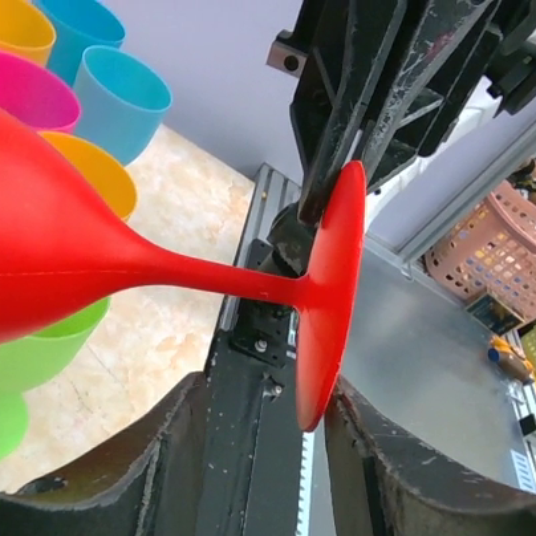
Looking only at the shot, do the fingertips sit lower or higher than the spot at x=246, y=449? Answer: Higher
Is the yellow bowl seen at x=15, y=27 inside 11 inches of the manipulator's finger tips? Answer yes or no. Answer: No
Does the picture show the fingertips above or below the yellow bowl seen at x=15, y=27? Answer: Below
